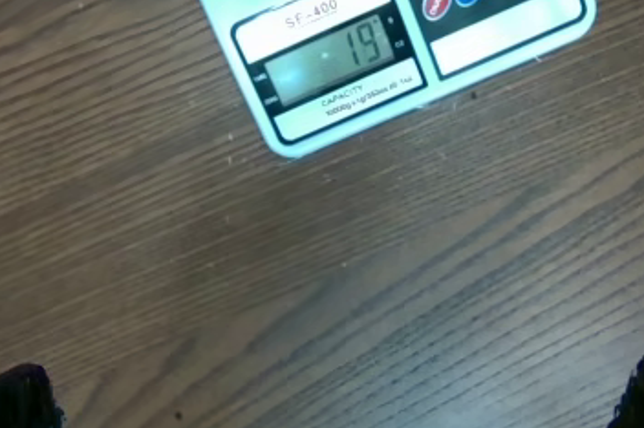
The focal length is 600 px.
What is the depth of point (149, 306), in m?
0.290
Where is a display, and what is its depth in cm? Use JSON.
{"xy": [352, 50], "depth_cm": 25.2}
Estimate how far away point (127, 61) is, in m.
0.270
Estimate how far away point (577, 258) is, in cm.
28.7
